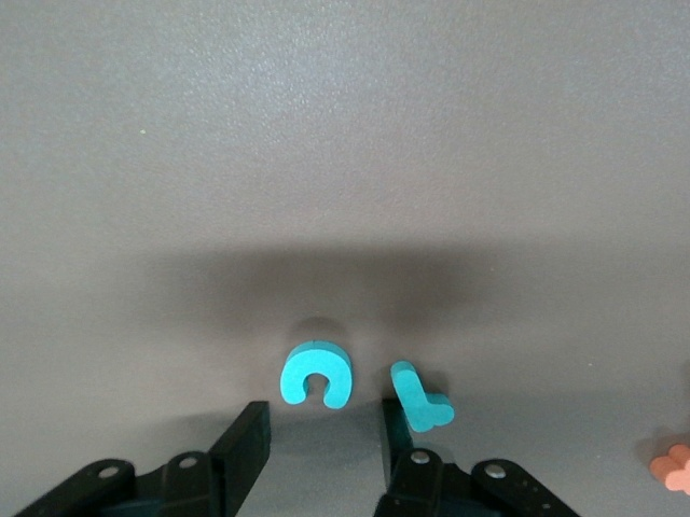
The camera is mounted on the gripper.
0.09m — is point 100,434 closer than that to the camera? No.
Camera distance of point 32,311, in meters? 0.142m.
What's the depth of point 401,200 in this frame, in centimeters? 14.1cm.
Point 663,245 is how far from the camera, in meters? 0.148m.
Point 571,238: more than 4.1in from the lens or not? Yes.
